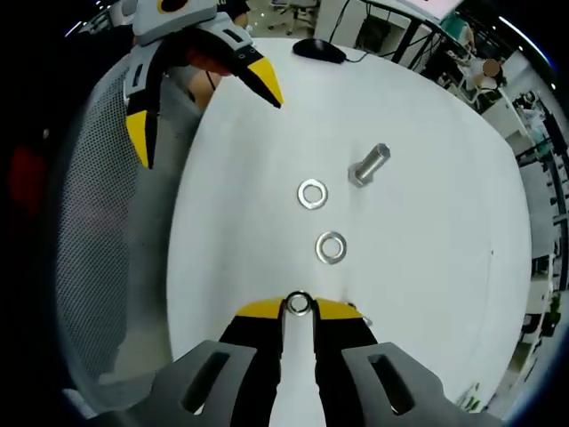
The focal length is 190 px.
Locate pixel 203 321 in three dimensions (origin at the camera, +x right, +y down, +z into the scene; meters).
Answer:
(-0.102, 0.120, 0.177)

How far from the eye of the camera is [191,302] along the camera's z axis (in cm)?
18.1

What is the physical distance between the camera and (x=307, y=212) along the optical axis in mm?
212

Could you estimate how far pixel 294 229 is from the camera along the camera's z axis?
20.7 centimetres

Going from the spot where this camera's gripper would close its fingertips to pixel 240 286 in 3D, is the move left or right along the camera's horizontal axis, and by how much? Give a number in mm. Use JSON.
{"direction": "left", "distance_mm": 59}

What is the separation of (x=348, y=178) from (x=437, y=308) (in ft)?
0.789

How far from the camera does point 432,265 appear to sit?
21.0 centimetres

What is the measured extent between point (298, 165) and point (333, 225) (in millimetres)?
84

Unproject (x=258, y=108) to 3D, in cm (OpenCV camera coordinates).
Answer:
(-4.9, -16.1, 24.1)

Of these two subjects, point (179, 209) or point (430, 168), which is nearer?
point (179, 209)

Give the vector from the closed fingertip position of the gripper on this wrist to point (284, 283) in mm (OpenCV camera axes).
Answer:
(-11, 8, 69)

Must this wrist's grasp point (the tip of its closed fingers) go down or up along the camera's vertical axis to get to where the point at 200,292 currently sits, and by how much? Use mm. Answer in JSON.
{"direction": "down", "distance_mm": 22}

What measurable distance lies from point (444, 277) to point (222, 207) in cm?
33.0

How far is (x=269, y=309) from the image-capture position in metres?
0.091

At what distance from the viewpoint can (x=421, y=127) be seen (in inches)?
10.37

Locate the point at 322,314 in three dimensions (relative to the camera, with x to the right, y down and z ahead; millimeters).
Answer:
(16, 49, 87)

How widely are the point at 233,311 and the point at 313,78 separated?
0.372 meters

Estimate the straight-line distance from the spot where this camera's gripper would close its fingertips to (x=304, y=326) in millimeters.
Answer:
85

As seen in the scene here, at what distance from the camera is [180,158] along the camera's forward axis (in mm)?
229

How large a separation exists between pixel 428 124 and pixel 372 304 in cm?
34.7

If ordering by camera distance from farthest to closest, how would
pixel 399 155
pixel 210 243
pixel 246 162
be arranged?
1. pixel 399 155
2. pixel 246 162
3. pixel 210 243

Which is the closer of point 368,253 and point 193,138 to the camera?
point 368,253

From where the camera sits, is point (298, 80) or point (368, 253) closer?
point (368, 253)

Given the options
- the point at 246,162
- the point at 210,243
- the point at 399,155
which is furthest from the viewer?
the point at 399,155

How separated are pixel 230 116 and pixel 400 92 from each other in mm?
342

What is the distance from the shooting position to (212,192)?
210 mm

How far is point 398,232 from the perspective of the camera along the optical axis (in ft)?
0.708
